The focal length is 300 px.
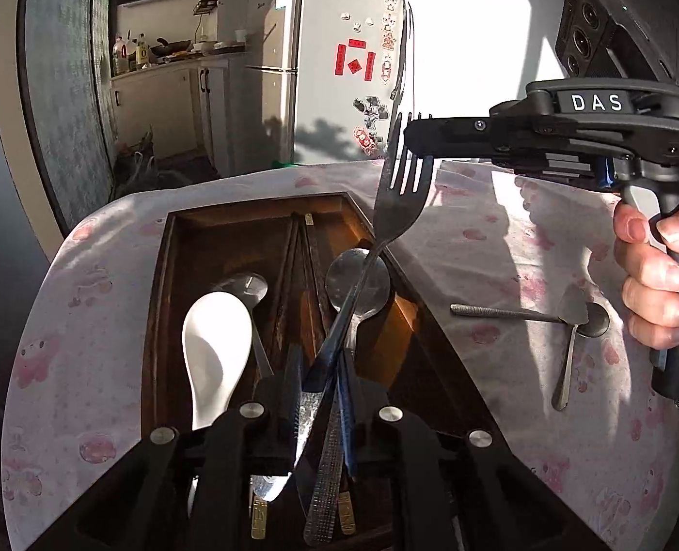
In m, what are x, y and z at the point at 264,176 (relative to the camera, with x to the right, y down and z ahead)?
(-0.094, -0.127, 0.356)

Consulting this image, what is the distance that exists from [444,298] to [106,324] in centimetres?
26.8

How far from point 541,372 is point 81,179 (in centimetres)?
127.4

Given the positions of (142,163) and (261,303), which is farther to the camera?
(142,163)

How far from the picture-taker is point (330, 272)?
208 mm

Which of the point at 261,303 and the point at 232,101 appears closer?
the point at 261,303

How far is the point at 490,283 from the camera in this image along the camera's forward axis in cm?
25.3

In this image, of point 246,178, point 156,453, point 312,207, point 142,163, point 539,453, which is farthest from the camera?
point 142,163

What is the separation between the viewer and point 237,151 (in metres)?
1.103

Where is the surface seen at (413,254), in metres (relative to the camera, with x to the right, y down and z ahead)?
(0.069, -0.020, 0.270)

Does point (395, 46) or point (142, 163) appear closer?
point (395, 46)

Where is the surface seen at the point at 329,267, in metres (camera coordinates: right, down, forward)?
(-0.007, -0.006, 0.211)

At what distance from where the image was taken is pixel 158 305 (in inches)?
6.39

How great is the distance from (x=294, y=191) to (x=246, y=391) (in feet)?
0.800

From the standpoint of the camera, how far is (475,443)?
2.59 inches

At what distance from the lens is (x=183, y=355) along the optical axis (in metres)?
0.146

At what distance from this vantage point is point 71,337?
156mm

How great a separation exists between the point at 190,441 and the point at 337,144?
0.926 meters

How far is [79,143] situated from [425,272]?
48.53 inches

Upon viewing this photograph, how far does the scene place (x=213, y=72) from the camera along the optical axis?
3.443 ft

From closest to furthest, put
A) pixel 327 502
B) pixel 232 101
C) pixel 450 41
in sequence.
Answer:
pixel 327 502 → pixel 450 41 → pixel 232 101

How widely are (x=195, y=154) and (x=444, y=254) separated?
197.9 cm

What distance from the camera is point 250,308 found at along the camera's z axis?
17.4 centimetres
